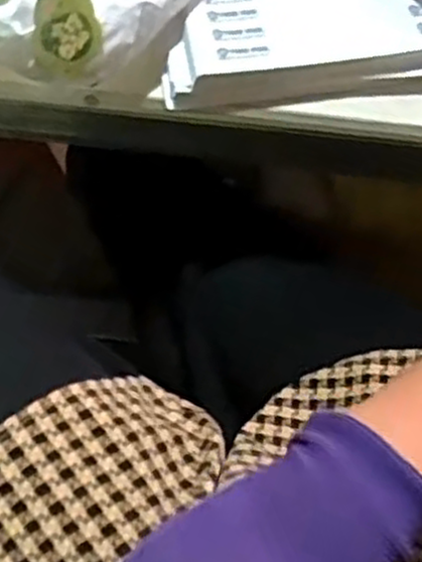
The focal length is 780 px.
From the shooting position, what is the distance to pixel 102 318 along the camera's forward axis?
96.0 cm

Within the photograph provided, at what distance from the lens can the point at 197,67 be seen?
0.52 metres

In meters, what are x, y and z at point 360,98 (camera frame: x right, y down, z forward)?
(0.106, -0.130, 0.541)

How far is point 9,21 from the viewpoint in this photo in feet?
1.37

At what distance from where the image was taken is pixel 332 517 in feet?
0.94

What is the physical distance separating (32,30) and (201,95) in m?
0.14

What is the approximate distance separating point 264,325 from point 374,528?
0.36 meters

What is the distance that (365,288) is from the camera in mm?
641

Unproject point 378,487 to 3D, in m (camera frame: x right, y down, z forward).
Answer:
(0.061, 0.074, 0.293)

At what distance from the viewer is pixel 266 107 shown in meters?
0.54

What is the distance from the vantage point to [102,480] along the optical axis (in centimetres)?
43.1

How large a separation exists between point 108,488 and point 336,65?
30.6 cm

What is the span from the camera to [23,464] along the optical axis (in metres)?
0.43

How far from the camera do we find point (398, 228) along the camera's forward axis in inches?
31.54

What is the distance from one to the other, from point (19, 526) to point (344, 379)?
0.23 m

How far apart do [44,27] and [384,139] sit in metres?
0.25

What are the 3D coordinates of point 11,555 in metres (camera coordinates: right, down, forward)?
(-0.099, 0.136, 0.413)
